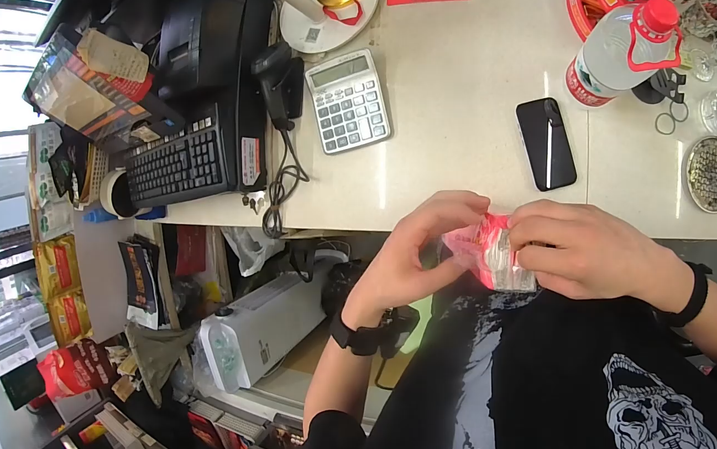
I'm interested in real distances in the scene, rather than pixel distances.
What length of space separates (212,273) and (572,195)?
3.907 feet

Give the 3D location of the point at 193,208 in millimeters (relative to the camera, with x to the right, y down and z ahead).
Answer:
(-461, -41, 858)

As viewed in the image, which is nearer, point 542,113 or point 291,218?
point 542,113

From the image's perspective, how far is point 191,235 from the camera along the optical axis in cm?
112.3

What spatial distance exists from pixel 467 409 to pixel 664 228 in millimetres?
516

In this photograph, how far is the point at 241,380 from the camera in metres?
0.905

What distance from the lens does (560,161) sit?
0.483 metres

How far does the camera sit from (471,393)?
0.247m

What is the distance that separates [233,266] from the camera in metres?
1.243

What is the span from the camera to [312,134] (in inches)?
25.51

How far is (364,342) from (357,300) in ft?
0.177

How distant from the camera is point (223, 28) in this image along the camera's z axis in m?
0.526

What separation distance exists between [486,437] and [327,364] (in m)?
0.205

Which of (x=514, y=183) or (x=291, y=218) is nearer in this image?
(x=514, y=183)

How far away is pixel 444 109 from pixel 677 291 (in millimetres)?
454

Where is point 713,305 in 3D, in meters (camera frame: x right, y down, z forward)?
(0.315, 0.080, 0.176)

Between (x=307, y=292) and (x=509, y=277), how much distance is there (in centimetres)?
107.5

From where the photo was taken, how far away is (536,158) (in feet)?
1.629

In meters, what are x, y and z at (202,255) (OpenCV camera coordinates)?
(-0.604, 0.112, 1.199)

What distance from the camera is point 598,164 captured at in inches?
18.30
